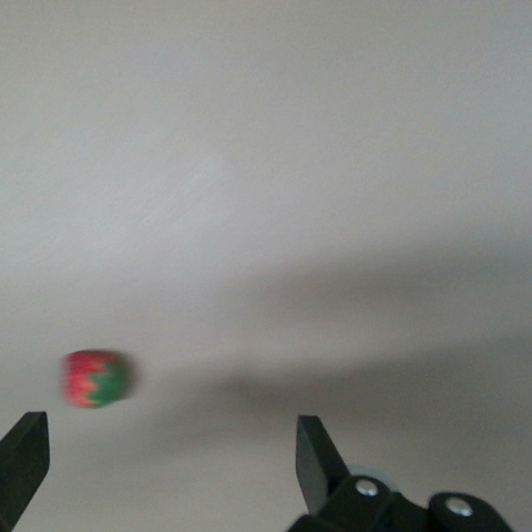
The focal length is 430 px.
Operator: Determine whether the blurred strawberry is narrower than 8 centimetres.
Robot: Yep.
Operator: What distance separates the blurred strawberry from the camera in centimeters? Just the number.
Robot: 25.8
